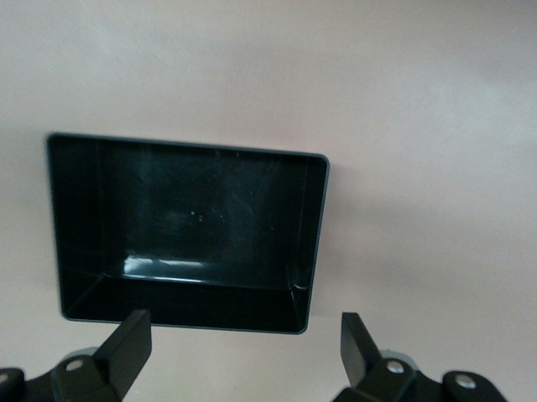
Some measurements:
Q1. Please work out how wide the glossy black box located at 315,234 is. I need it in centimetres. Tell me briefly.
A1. Around 33.0 cm across.

